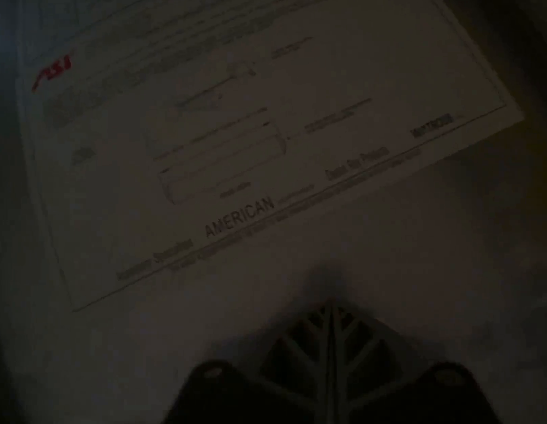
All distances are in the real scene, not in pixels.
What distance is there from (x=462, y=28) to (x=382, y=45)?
45 millimetres

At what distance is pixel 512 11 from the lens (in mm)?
134

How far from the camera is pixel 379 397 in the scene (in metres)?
0.066

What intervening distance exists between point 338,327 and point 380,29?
14.7cm

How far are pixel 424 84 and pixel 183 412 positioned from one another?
0.162m

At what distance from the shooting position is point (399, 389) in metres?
0.067

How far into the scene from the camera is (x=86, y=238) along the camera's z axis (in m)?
0.161

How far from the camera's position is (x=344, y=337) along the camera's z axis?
0.093 m

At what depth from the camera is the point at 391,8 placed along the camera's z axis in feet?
0.523

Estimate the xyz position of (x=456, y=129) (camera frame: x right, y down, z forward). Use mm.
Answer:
(85, -40, 143)

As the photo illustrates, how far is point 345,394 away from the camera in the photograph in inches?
2.79

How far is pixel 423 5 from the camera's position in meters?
0.157

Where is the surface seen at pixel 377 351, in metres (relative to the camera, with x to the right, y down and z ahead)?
(0.028, 0.039, 0.086)

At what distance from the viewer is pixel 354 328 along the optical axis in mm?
96

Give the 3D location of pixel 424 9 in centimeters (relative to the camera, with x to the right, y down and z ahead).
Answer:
(7.7, -10.8, 15.6)
